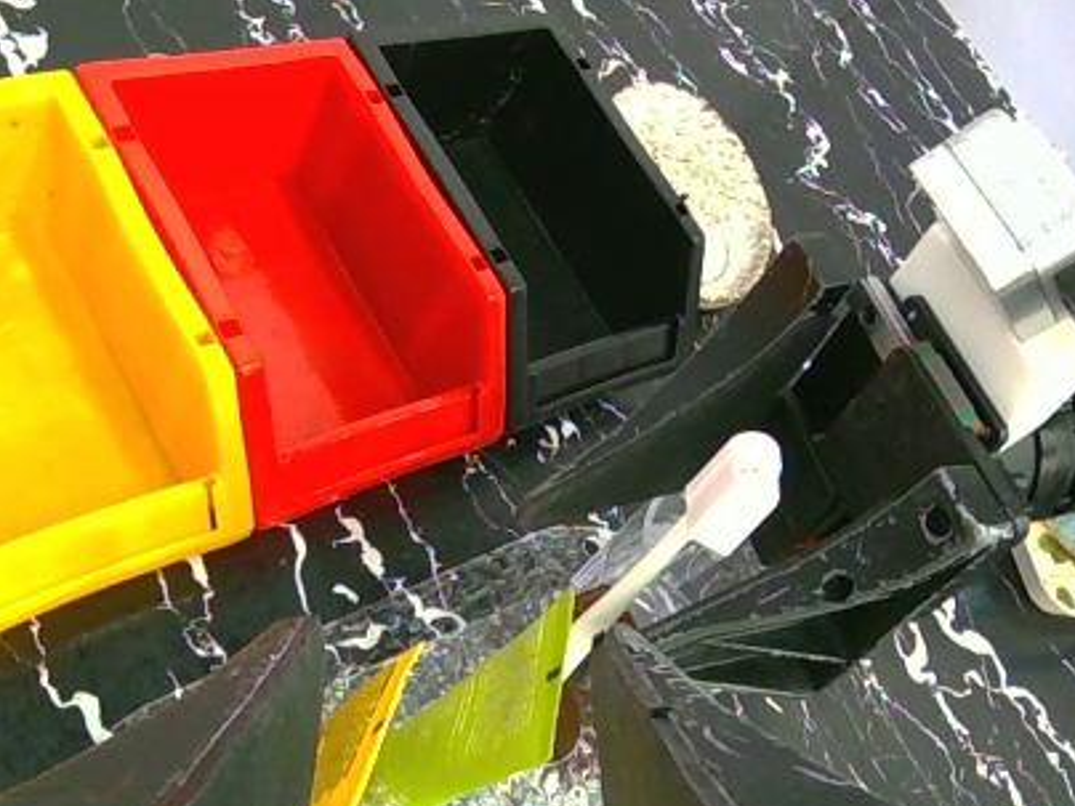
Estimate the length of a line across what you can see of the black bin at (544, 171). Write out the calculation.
Actual size ≈ 18.1 cm
Edges: (485, 30), (625, 384)
Size in the image = √((625 - 485)² + (384 - 30)²) = 381 px
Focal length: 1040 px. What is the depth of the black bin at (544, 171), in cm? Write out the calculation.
Depth = focal length × actual size / size in the image = 1040 × 18.1 / 381 = 49.4 cm
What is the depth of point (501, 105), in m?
0.541
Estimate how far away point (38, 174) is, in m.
0.405
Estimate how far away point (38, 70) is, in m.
0.476
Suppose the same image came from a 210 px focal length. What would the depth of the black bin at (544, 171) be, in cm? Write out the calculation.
Depth = focal length × actual size / size in the image = 210 × 18.1 / 381 = 10.0 cm
